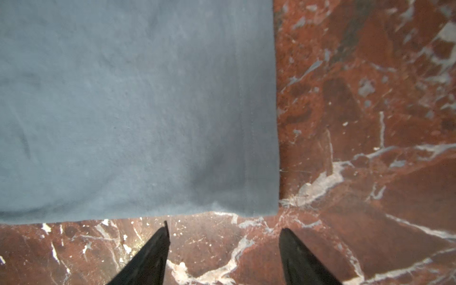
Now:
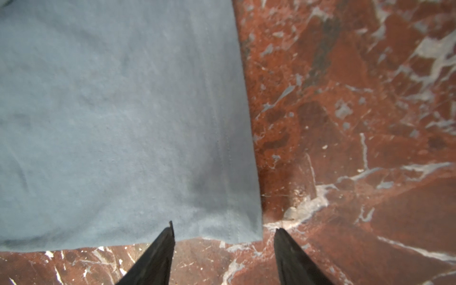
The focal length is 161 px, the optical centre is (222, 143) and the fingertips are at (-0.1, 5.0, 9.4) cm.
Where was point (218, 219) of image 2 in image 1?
[234, 192]
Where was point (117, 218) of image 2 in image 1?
[128, 189]
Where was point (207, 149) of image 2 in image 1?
[229, 120]
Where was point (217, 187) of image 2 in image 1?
[236, 160]
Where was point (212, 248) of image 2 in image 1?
[224, 224]
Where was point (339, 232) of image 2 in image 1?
[350, 209]
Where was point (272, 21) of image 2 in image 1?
out of view
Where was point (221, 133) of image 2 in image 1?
[246, 104]
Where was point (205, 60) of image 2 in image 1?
[237, 28]
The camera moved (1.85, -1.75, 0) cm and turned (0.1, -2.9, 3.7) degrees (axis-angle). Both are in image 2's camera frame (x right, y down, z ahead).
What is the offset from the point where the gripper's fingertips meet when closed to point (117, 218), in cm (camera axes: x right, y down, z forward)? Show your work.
Match in image 1: (128, 189)
Lens distortion: small
Corrected for the turn = (128, 189) rotated by (-0.1, 2.9, -3.7) degrees = (142, 194)
Disparity in x = 142 − 117 = 25 px
Pixels from centre = 142 − 222 = -80 px
Depth = (focal length × move right − pixels from centre × move ahead) / disparity = (161 × 1.85 − (-80) × 0) / 25 = (297.85 − 0) / 25 = 297.85 / 25 = 11.9 cm
Right of the camera ≈ -7.8 cm
Down from the camera ≈ 5.2 cm
From the fingertips = (right, down, depth) − fingertips = (-7.8, 5.2, 11.9) − (-0.1, 5.0, 9.4) = (-7.7, 0.2, 2.5) cm
Is that point where the fingertips would close? no
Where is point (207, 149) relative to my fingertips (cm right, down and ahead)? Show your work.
Match in image 1: (229, 120)
Lens distortion: small
Corrected for the turn = (229, 120) rotated by (-0.1, 2.9, -3.7) degrees = (236, 120)
Disparity in x = 236 − 207 = 29 px
Pixels from centre = 236 − 222 = 14 px
Depth = (focal length × move right − pixels from centre × move ahead) / disparity = (161 × 1.85 − 14 × 0) / 29 = (297.85 − 0) / 29 = 297.85 / 29 = 10.3 cm
Right of the camera = (x − centre x) × depth / focal length = (207 − 222) × 10.3 / 161 = -1.0 cm
Down from the camera = (y − centre y) × depth / focal length = (149 − 143) × 10.3 / 161 = 0.4 cm
From the fingertips = (right, down, depth) − fingertips = (-1.0, 0.4, 10.3) − (-0.1, 5.0, 9.4) = (-0.9, -4.6, 0.9) cm
Is that point where the fingertips would close? no
